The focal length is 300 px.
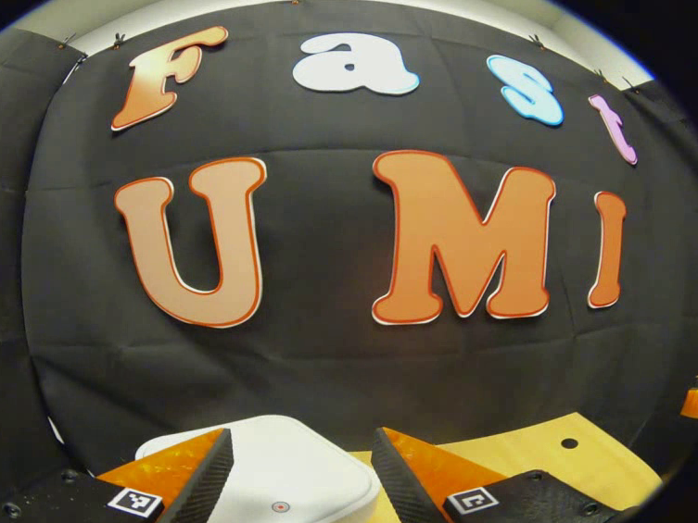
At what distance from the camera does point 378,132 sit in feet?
1.508

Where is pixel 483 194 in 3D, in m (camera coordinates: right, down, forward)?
(0.234, -0.134, 0.468)

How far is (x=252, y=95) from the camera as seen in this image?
453 mm

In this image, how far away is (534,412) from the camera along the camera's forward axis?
0.581 meters

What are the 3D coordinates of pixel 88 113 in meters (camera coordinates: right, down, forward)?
(-0.569, -0.437, 0.407)

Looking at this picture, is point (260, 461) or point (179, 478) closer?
point (179, 478)

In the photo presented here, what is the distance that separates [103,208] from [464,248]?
674 millimetres

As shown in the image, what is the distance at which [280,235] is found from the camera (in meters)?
0.457

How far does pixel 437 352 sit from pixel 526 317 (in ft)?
0.675

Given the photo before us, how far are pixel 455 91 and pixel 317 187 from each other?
0.363 metres

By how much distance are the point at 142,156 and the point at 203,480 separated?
1.970 feet

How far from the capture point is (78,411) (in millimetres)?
400

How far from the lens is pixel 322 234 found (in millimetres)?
462

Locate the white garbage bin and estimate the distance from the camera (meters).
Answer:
[280, 509], 0.163 meters

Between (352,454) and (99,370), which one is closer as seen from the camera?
(99,370)

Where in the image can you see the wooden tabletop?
(539, 463)

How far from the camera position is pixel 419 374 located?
51.9cm

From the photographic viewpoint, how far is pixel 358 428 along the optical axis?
0.542 meters

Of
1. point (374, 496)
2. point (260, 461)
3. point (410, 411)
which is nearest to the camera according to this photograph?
point (374, 496)
